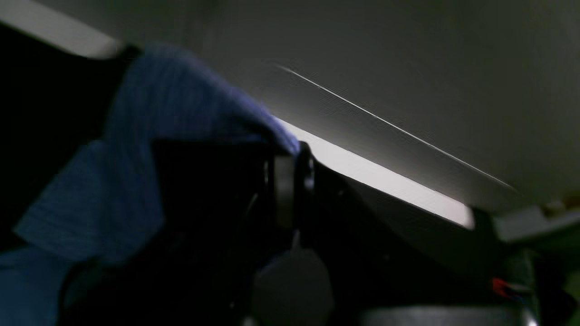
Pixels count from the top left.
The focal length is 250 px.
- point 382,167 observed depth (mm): 469
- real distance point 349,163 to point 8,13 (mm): 547
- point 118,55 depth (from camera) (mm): 368
